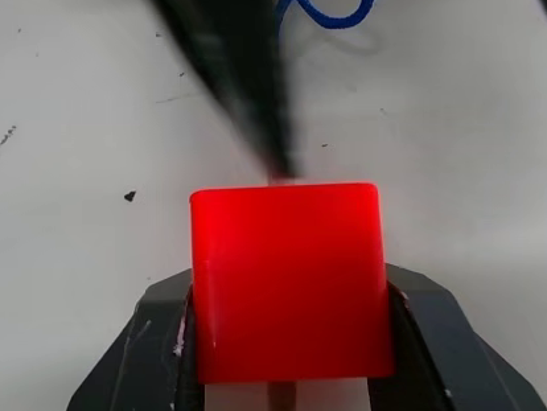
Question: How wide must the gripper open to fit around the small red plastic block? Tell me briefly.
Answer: About 2.9 cm across.

